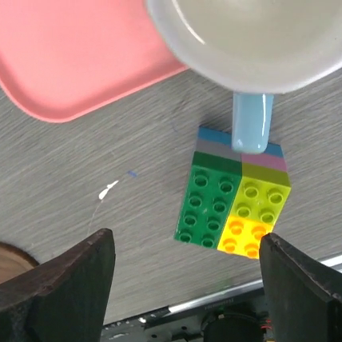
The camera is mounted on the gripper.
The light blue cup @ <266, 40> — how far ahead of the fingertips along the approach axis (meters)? I'd say 0.036 meters.
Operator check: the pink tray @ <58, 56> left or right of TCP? Left, as far as I can tell.
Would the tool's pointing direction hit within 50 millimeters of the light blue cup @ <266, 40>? no
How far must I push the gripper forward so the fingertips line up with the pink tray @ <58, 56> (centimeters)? The pink tray @ <58, 56>: 14.2 centimeters.
